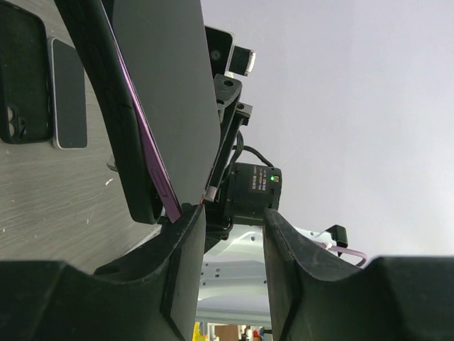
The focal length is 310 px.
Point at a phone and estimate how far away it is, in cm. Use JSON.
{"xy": [69, 110], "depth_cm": 43.0}
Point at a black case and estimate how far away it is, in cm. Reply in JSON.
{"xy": [15, 28], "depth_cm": 33.8}
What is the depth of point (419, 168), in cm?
80.9
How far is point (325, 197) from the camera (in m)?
0.847
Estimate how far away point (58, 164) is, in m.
0.423
